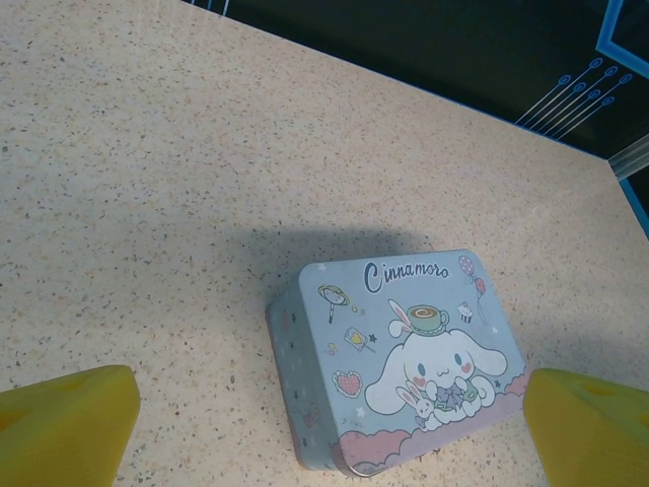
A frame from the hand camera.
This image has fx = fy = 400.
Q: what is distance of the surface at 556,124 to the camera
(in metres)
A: 0.687
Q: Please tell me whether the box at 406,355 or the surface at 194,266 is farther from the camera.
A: surface at 194,266
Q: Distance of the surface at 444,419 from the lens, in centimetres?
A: 25.1
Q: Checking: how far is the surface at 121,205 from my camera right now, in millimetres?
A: 301
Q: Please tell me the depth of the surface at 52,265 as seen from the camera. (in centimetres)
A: 26.2
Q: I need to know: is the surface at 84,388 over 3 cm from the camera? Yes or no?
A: yes
